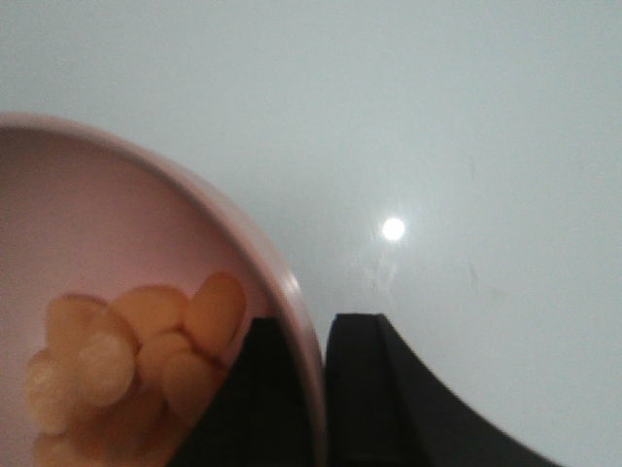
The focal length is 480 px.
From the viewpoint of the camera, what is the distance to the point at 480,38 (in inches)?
18.79

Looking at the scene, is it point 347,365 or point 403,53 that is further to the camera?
point 403,53

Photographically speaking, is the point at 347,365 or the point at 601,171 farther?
the point at 601,171

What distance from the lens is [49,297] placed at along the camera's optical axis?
0.493 feet

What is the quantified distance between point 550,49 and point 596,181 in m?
0.15

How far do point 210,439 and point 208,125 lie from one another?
417 mm

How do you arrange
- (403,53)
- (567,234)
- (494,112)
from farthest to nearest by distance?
(403,53) > (494,112) > (567,234)

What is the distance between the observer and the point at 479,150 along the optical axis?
0.42 m

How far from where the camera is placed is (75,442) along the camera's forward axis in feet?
0.47

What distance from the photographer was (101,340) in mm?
143

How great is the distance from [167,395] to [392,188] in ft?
0.98

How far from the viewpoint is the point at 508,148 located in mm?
414

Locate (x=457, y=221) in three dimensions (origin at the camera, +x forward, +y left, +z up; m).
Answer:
(0.386, -0.120, 0.000)

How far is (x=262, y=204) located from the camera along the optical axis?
0.41 m

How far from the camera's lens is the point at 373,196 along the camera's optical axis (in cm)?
40.5

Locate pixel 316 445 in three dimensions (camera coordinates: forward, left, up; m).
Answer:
(0.079, -0.001, -0.036)

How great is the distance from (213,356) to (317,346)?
0.05 m

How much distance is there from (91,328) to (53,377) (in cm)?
2.0

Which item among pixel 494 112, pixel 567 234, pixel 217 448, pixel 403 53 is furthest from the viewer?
pixel 403 53

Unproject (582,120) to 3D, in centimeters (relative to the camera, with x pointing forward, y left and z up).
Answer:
(42.1, -23.9, 8.9)

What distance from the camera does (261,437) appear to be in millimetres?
76

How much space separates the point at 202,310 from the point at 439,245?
0.885ft

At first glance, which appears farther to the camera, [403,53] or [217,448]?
[403,53]
